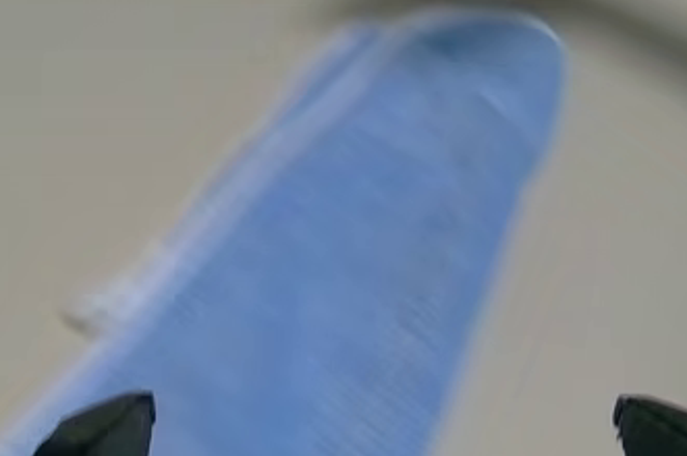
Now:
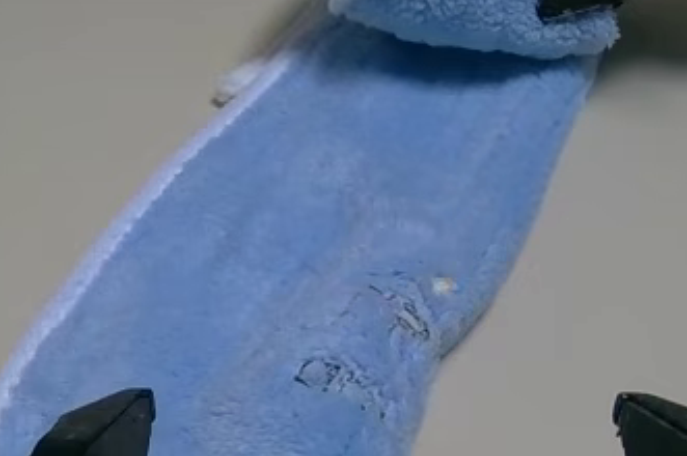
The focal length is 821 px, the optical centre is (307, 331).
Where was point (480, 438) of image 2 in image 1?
out of view
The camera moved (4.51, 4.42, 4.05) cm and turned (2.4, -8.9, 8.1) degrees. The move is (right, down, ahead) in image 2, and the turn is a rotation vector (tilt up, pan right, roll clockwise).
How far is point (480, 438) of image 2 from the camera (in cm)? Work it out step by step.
In image 1: out of view, so can't triangulate
Depth ≈ 18.2 cm
